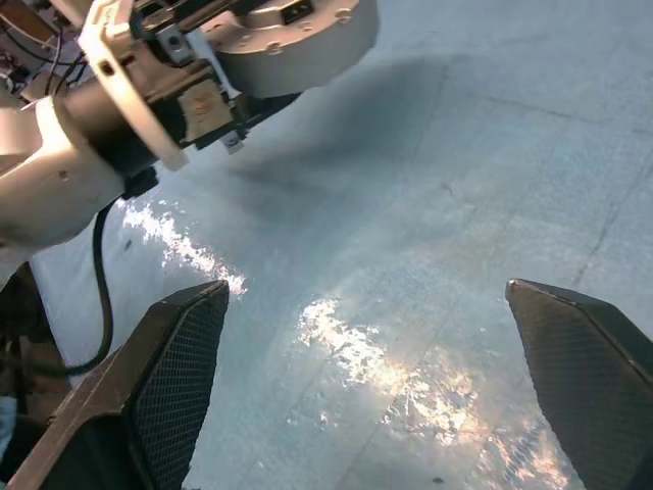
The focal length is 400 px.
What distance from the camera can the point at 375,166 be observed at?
0.21m

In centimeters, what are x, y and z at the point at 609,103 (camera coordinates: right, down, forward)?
(12.1, -6.0, 16.8)

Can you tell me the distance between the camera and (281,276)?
201 millimetres

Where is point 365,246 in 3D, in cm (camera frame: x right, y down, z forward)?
(2.0, 0.0, 18.5)

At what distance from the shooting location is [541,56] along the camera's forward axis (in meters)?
0.20

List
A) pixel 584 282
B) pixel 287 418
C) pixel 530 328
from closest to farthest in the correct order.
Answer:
pixel 530 328
pixel 584 282
pixel 287 418

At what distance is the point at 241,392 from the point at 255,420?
1.5 centimetres

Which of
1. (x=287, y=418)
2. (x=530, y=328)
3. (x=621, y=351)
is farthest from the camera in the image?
(x=287, y=418)

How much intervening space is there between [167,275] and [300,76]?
0.15m

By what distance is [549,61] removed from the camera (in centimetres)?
19.6

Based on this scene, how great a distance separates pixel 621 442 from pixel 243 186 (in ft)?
0.76

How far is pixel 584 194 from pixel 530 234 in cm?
2.5

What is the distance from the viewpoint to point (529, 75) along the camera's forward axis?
0.20 metres

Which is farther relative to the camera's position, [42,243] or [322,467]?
[42,243]

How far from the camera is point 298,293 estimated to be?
18.9 cm

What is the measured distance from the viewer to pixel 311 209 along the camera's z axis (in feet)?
0.71

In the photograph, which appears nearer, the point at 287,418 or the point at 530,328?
the point at 530,328

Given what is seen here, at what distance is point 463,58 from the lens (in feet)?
0.74

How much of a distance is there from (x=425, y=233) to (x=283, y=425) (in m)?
0.10

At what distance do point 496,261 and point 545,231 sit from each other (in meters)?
0.02

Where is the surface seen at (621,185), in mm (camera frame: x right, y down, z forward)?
(110, -23, 147)

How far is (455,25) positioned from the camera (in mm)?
249
